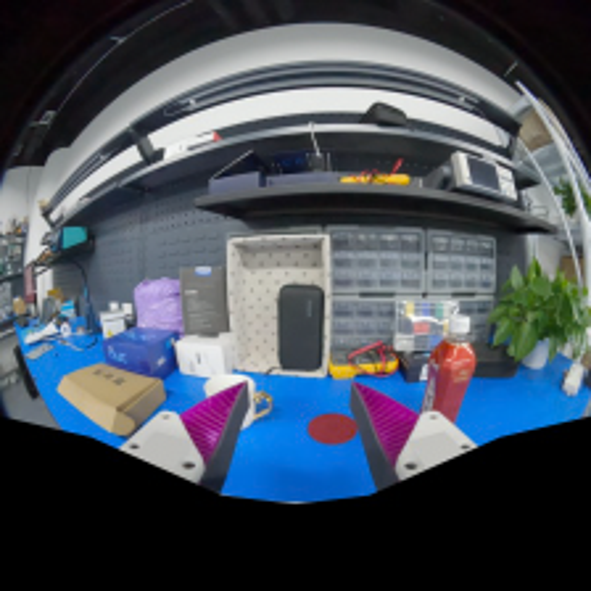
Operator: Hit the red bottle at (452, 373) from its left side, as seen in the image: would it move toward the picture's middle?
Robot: no
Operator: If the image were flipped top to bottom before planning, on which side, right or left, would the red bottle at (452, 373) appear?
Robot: right
